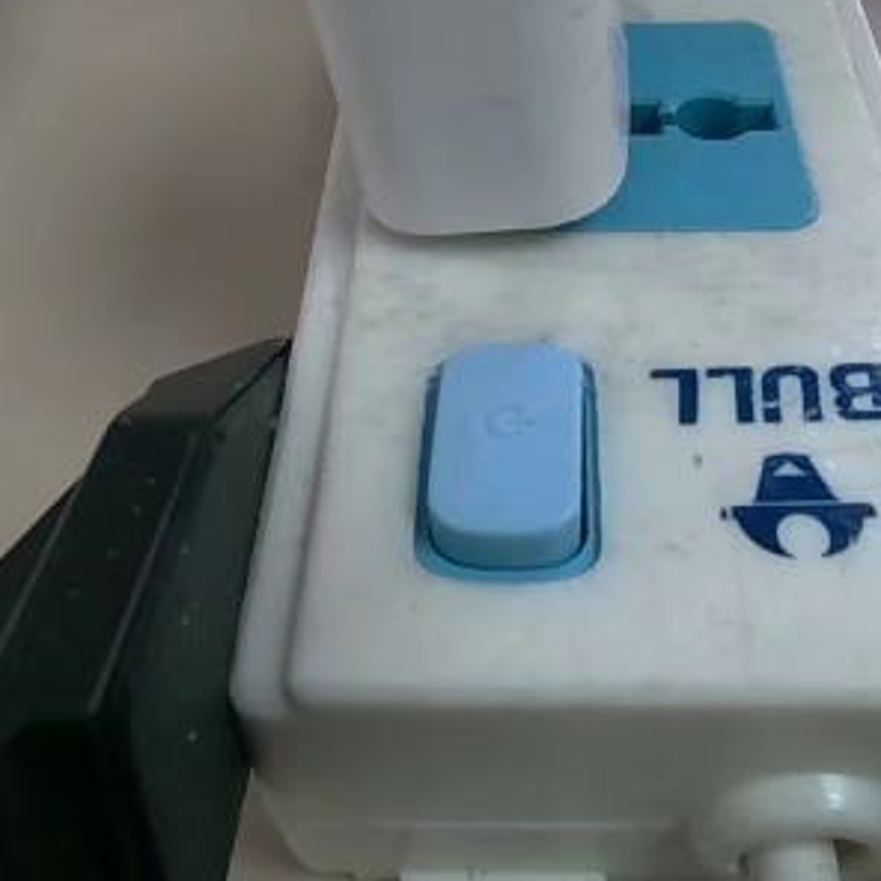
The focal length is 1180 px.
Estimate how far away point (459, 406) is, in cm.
8.7
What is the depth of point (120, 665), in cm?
6.2
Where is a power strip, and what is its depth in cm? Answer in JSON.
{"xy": [799, 632], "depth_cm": 7.6}
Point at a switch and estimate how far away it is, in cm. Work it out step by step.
Pixel: (501, 492)
Edge pixels: (427, 456), (584, 456)
Apparent size = 584 - 427 = 157 px
True size: about 1.1 cm
Depth = focal length * true size / apparent size = 1180 * 1.1 / 157 = 8.3 cm
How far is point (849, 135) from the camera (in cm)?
11.2
